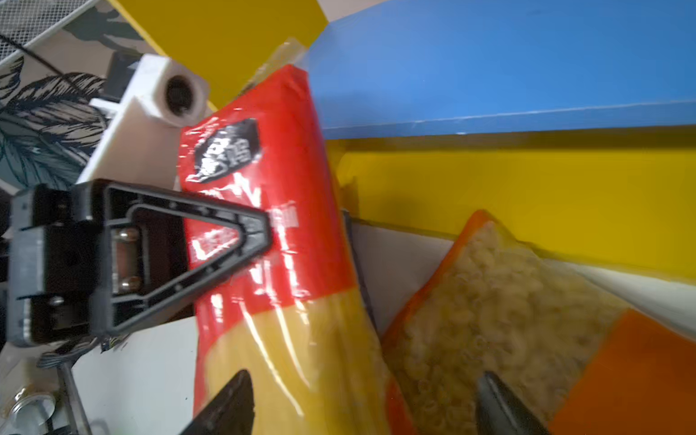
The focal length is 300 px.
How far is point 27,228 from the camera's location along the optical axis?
137 millimetres

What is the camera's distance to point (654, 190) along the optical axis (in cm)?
21.7

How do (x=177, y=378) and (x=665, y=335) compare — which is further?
(x=177, y=378)

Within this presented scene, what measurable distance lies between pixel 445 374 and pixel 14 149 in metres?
0.690

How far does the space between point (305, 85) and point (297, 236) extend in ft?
0.227

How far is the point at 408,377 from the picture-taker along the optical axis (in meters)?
0.215

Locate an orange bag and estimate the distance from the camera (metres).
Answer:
[637, 390], 0.149 metres

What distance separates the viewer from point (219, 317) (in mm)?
147

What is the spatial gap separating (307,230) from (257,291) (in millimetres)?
34

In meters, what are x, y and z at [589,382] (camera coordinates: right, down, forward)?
(0.133, 0.085, 0.161)

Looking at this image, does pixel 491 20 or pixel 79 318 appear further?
pixel 491 20

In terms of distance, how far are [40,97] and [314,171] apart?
63.1cm

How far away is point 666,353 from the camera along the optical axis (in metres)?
0.151

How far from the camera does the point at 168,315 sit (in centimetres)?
15.2

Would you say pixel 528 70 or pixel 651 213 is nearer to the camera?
pixel 528 70

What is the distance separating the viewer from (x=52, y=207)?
14.2 cm

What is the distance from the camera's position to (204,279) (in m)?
0.142

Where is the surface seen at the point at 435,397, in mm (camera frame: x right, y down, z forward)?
(57, 110, 198)
